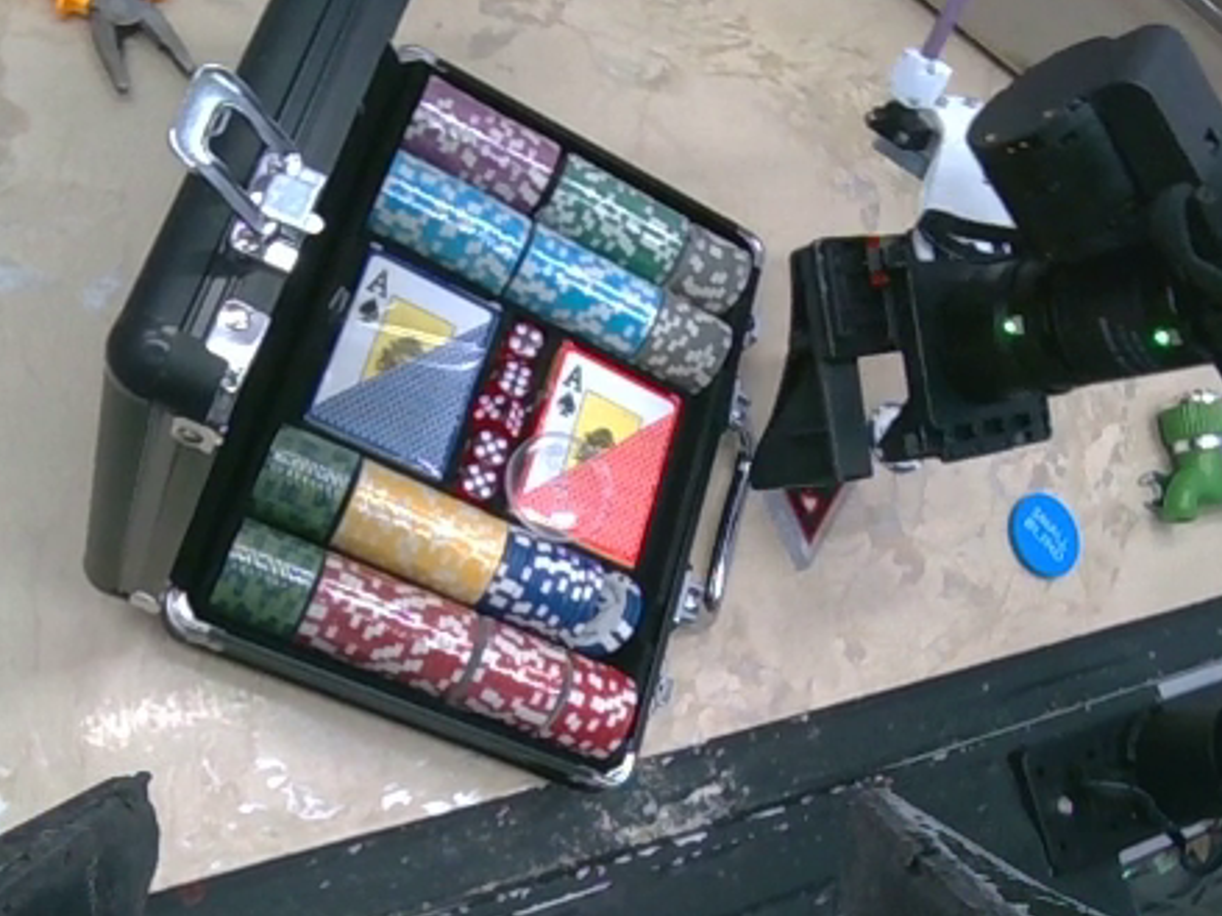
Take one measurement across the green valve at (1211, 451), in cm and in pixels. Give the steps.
Actual span ≈ 7.1 cm
Edges: (1201, 394), (1221, 506)
Apparent span = √((1221 − 1201)² + (506 − 394)²) = 114 px
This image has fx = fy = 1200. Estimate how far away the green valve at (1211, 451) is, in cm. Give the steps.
Depth = focal length × actual span ÷ apparent span = 1200 × 7.1 ÷ 114 = 74.7 cm
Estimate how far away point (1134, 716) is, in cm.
67.9
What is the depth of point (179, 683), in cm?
48.2
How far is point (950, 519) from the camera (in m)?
0.672
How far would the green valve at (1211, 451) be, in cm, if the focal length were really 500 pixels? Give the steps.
Depth = focal length × actual span ÷ apparent span = 500 × 7.1 ÷ 114 = 31.1 cm
